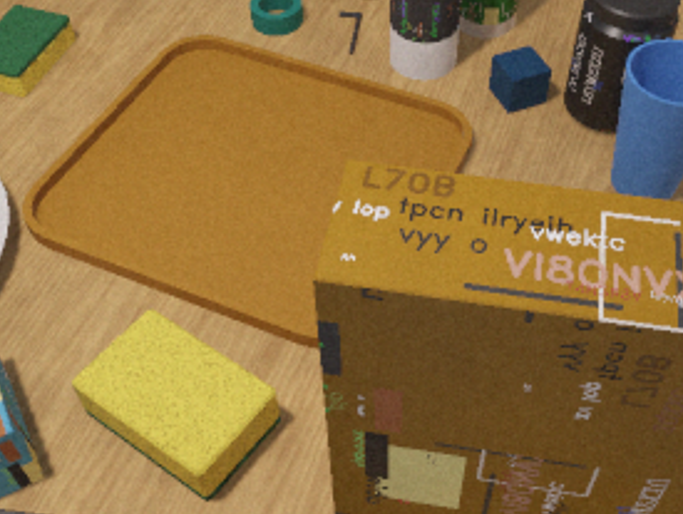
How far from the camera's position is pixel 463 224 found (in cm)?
30.3

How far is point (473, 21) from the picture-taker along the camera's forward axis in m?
0.813

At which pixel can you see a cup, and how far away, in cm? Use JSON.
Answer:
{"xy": [661, 125], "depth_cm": 61.4}

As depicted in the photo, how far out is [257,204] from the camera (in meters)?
0.695

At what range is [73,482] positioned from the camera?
55.6 cm

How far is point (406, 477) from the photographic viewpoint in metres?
0.389

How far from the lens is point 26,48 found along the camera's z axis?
30.95 inches

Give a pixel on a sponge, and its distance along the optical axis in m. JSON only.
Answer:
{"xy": [180, 403], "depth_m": 0.545}

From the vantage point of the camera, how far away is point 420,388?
33.0 cm
